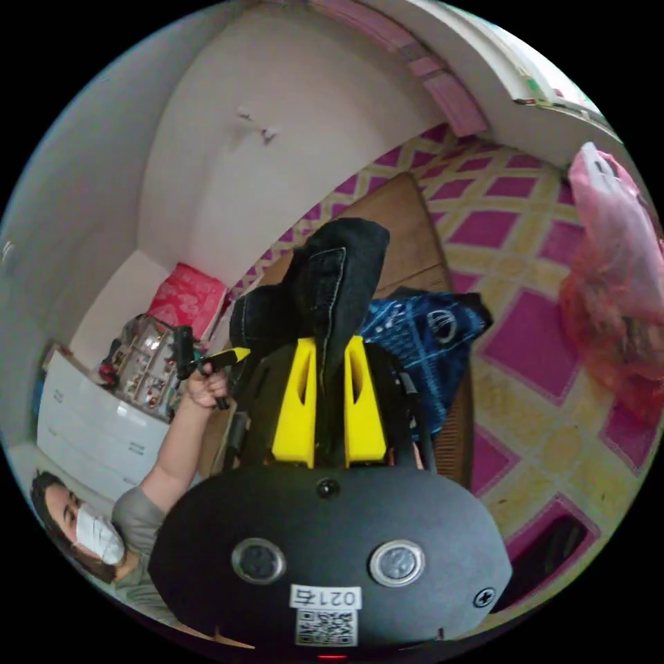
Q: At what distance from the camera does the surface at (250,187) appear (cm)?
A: roughly 172.7 cm
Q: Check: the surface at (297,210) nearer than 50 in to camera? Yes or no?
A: no
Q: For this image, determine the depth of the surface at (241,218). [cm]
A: roughly 209.5 cm
